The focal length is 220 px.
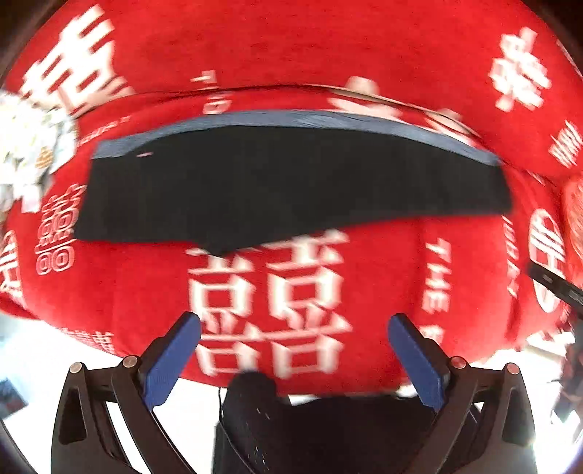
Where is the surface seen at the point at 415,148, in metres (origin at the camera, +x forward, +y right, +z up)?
(0.294, 0.195, 0.158)

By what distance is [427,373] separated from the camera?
6.5 cm

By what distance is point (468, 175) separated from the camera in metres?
0.303

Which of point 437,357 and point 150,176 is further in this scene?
point 150,176

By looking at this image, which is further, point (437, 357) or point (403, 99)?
point (403, 99)

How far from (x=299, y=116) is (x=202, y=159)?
0.493 feet

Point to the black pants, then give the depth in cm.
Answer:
(284, 182), 27.1 cm

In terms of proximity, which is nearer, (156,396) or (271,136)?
(156,396)

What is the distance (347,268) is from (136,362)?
0.247 metres

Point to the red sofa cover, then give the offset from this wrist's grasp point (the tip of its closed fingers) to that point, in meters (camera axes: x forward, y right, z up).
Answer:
[383,284], offset (0.144, 0.118, -0.014)

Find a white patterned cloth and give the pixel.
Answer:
[26, 153]

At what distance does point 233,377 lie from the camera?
27.3cm

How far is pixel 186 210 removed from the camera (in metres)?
0.259

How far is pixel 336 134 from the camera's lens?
0.289 metres

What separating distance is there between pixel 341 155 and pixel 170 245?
0.855 ft

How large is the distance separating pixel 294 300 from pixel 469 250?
0.298 m

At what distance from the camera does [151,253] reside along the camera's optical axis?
27.1 cm

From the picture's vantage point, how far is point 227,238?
257 mm

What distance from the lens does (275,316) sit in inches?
10.47

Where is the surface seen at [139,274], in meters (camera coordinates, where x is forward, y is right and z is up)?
(0.271, -0.223, -0.040)
